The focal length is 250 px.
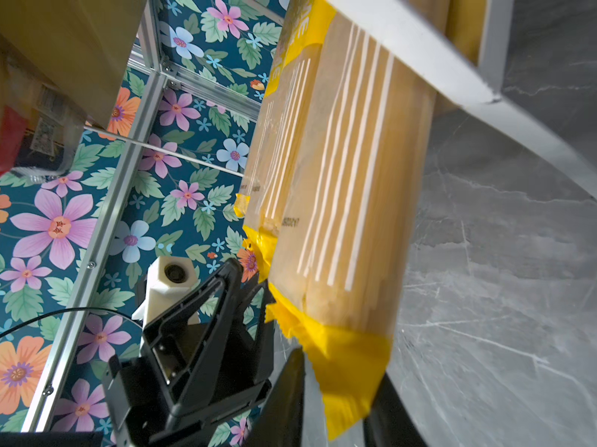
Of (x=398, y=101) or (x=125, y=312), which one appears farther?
(x=125, y=312)

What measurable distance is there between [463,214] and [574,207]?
0.083 meters

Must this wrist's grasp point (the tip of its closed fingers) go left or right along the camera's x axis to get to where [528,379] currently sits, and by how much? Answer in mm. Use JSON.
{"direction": "right", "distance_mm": 149}

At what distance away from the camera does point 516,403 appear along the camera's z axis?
162 millimetres

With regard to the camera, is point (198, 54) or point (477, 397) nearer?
point (477, 397)

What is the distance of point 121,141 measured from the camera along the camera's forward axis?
2.034ft

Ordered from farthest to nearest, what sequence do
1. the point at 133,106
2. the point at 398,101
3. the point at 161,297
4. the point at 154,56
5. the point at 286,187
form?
1. the point at 133,106
2. the point at 154,56
3. the point at 161,297
4. the point at 286,187
5. the point at 398,101

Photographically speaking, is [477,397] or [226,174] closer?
[477,397]

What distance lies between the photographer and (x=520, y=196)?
0.184 m

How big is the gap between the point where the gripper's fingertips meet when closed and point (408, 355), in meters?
0.208

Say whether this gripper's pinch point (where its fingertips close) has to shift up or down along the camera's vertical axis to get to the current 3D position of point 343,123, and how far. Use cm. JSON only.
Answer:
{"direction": "up", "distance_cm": 8.2}

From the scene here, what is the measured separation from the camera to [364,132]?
0.081 m

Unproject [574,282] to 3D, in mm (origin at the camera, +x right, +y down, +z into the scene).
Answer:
(183, 37, 145)

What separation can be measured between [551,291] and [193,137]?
2.386ft

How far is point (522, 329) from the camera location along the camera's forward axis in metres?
0.167

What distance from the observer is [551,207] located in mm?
163

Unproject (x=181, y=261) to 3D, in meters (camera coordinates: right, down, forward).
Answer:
(-0.113, 0.035, 0.265)

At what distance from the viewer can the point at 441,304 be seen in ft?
0.760

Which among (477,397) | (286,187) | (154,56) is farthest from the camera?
(154,56)

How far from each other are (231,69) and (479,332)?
660 mm

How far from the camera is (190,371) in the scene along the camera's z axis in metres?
0.161

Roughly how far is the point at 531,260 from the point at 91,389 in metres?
0.761

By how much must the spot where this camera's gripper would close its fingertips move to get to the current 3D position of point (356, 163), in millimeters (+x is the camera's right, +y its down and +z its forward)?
(8, -67, -14)

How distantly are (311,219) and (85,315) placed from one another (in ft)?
2.125

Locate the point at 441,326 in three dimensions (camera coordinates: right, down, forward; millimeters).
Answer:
(138, 92, 226)

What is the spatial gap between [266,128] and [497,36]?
19.2 cm

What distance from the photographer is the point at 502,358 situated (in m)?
0.176
